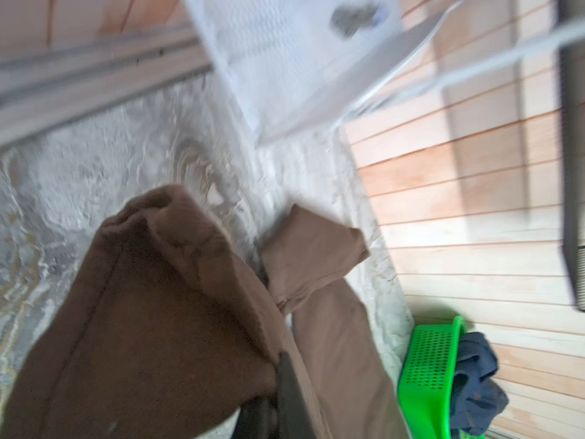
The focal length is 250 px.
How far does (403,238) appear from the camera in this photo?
22.17 inches

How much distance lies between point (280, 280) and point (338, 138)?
0.277 metres

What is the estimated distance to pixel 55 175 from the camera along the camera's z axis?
158mm

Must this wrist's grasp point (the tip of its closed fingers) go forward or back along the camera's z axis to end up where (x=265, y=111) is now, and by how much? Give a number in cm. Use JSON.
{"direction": "forward", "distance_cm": 3.3}

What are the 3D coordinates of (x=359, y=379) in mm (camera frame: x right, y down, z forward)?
(112, 252, 419)

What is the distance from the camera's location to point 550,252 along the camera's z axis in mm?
452

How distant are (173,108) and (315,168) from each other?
0.221 meters

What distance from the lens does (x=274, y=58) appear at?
0.136 m

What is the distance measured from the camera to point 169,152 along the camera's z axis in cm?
21.9

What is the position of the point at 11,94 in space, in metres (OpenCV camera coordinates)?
(-0.220, -0.092, 0.176)

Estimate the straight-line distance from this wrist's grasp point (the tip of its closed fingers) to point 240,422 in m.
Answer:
0.031

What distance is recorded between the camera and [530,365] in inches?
23.80

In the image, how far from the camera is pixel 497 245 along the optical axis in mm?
484

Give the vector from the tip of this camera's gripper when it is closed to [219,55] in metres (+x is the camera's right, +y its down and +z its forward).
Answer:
(-0.023, -0.121, 0.015)

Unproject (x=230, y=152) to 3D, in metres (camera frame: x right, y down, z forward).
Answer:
(-0.071, -0.070, 0.271)

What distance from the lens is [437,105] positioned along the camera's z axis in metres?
0.402

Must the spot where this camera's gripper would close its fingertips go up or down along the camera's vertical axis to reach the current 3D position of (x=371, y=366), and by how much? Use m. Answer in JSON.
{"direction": "down", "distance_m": 0.193}

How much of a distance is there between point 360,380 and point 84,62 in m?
0.537

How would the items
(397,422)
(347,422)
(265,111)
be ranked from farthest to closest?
(397,422) → (347,422) → (265,111)

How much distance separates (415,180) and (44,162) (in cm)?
51.4

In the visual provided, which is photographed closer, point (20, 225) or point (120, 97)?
point (20, 225)

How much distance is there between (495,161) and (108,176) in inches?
20.18

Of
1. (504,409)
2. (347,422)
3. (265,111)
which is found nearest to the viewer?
(265,111)

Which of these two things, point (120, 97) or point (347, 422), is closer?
point (120, 97)

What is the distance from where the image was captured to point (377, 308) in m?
0.502

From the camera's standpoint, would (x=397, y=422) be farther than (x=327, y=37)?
Yes

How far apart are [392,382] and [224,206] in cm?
50.7
